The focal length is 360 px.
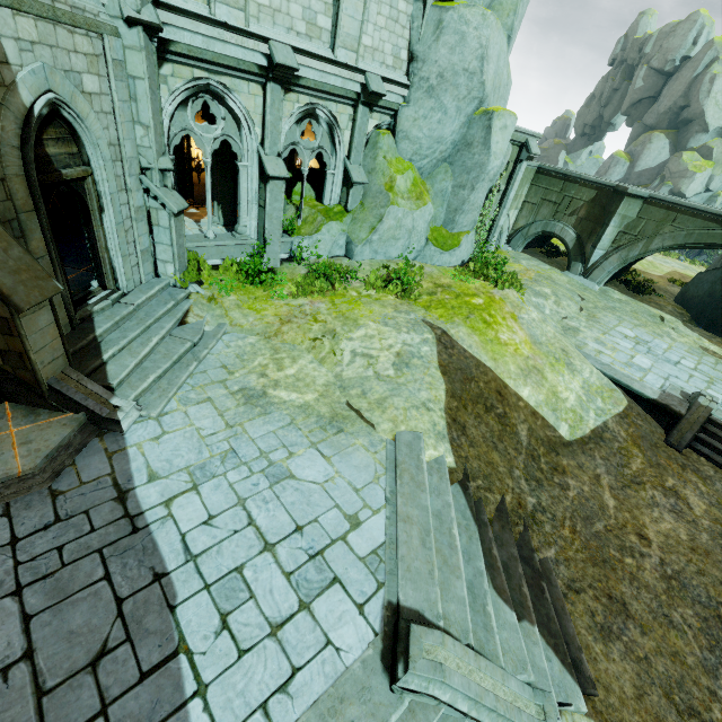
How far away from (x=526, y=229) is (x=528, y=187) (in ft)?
7.72

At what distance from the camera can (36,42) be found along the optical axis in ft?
18.1

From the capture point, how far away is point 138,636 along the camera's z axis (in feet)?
13.9

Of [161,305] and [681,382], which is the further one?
[681,382]

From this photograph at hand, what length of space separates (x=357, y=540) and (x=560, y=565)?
4391 mm

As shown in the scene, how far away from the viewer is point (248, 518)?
5.65 m

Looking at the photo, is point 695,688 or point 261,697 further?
point 695,688

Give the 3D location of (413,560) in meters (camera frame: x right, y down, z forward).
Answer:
(0.81, 3.07, 5.56)

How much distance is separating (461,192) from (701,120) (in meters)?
43.2

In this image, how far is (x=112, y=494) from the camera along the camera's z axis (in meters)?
5.53

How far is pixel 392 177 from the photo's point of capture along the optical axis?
12.5 metres

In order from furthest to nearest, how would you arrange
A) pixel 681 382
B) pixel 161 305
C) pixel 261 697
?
pixel 681 382
pixel 161 305
pixel 261 697

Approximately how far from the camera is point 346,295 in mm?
11430

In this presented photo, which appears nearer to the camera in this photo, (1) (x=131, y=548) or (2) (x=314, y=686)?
(2) (x=314, y=686)

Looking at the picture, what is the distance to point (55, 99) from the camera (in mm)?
5973

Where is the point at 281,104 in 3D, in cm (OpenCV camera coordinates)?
(-216, -697, 980)

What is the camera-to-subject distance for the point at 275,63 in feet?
28.8

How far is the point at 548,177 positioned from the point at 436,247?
1192 cm

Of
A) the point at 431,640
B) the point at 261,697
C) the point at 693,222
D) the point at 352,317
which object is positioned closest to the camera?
the point at 261,697

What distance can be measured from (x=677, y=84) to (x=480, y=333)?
5110cm

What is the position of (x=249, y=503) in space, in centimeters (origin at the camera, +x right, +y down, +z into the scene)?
(-180, 231, 584)

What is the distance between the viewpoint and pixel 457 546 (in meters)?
6.05

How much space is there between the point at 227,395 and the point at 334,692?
5.37 meters
